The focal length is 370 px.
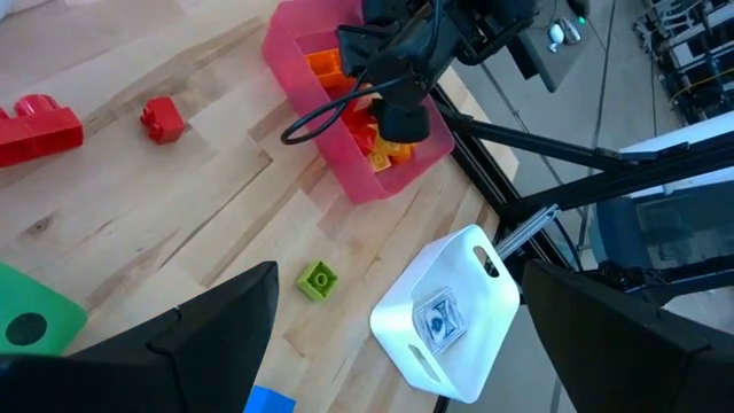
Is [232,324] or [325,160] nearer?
[232,324]

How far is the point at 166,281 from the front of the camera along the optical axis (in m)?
0.325

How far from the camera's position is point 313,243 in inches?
16.94

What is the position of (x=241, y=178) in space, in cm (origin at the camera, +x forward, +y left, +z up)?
(39.6, 13.7, 3.4)

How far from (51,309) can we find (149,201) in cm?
13.7

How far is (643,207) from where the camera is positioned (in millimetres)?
2364

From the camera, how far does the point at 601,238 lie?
2180mm

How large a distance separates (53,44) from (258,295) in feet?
1.230

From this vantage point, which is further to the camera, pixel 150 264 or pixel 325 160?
pixel 325 160

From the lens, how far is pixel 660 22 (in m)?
5.161

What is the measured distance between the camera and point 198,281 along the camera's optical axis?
34.2 cm

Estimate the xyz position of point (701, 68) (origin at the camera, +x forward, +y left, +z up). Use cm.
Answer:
(481.5, -433.5, 185.5)

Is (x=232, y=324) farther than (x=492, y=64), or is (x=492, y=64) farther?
(x=492, y=64)

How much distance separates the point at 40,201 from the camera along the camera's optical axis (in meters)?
0.285

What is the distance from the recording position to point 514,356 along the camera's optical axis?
1940 mm

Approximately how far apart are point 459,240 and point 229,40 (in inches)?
15.24

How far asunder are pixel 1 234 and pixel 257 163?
21.5 cm
